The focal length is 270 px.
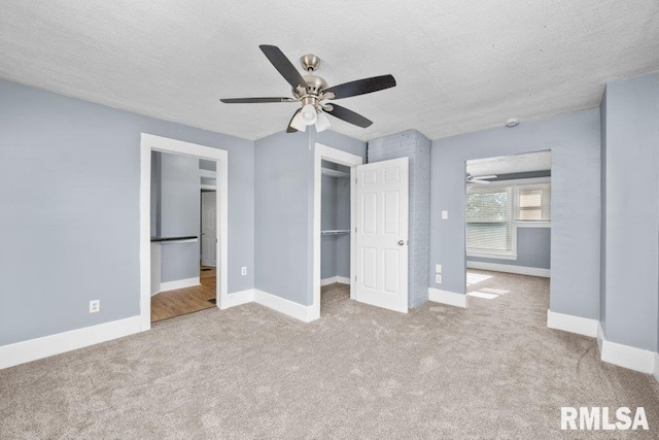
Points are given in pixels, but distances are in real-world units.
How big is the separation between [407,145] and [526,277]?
14.4 ft

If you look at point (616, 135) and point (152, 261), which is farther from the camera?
point (152, 261)

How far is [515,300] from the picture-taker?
13.9ft

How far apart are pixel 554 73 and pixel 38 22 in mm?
3736

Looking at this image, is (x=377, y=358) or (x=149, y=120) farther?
(x=149, y=120)

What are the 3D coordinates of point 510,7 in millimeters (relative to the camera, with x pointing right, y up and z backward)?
(1046, 1227, -1549)

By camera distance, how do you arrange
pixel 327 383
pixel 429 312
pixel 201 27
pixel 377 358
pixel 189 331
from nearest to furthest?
pixel 201 27, pixel 327 383, pixel 377 358, pixel 189 331, pixel 429 312

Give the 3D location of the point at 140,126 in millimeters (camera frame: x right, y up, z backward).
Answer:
(-2172, 1077, -3076)

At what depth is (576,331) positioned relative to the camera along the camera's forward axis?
119 inches

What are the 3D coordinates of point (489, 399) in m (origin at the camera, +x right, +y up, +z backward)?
(1.14, -1.27, -1.90)

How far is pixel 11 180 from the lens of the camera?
2.38 m

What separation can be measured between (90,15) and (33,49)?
2.55 ft

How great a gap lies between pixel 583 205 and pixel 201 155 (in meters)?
4.64

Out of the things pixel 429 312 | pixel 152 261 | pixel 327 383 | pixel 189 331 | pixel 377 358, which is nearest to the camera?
pixel 327 383

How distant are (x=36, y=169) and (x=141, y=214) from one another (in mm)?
910

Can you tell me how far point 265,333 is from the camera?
2992mm

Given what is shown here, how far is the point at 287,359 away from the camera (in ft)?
8.01

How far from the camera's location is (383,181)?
12.6 feet

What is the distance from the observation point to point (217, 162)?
382 cm

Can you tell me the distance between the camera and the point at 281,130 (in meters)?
3.66

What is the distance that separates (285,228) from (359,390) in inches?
86.3

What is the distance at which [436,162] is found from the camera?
415cm

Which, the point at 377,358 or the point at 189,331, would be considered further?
the point at 189,331
